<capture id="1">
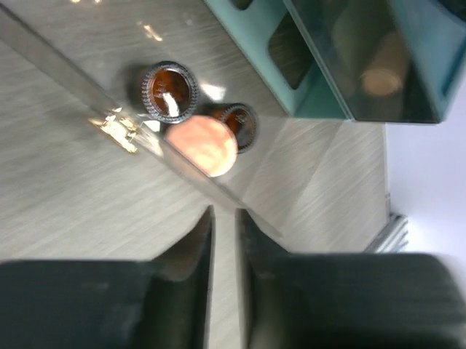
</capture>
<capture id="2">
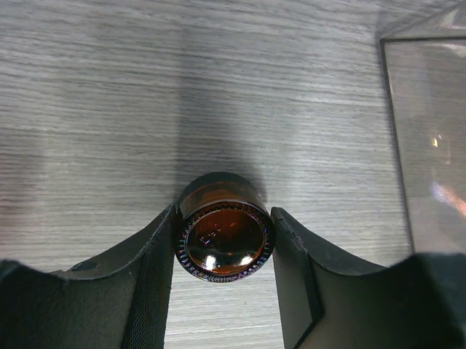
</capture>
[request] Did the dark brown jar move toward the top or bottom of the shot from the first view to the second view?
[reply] bottom
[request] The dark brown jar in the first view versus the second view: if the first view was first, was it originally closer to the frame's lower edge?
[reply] no
